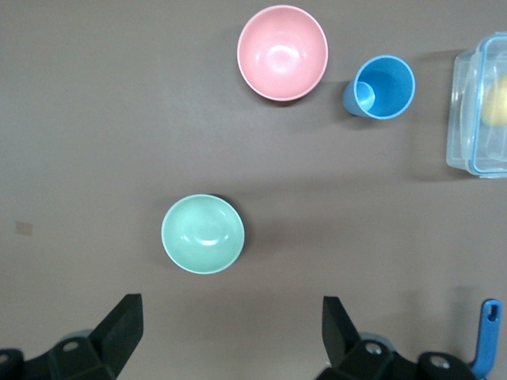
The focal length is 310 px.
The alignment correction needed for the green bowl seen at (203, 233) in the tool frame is 7.7cm to the left and 5.9cm down.
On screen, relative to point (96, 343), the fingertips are higher.
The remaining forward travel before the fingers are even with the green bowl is 37.9cm.
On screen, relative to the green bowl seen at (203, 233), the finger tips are lower.
